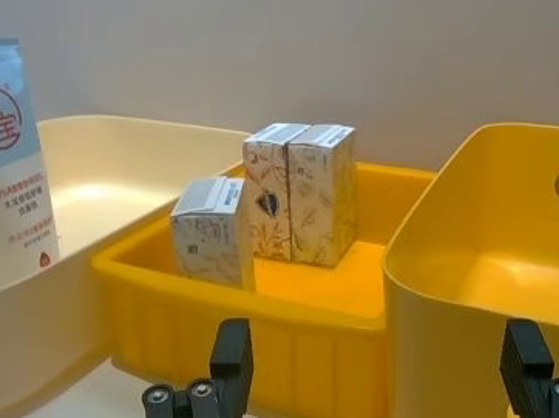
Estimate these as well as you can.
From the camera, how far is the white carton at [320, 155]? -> Depth: 437 mm.
